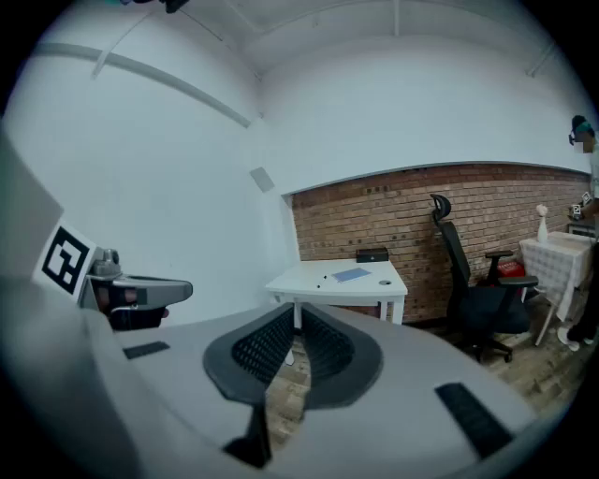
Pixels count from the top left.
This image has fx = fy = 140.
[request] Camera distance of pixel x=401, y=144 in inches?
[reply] Pixel x=401, y=144 appears at a camera distance of 31.3 inches.
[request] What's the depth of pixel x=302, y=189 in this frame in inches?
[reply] In this image, the depth of pixel x=302, y=189 is roughly 46.4 inches.
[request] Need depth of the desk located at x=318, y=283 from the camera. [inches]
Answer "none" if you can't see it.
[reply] In camera coordinates, the desk located at x=318, y=283 has a depth of 31.0 inches.
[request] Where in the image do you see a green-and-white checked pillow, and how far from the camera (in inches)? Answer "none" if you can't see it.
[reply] none
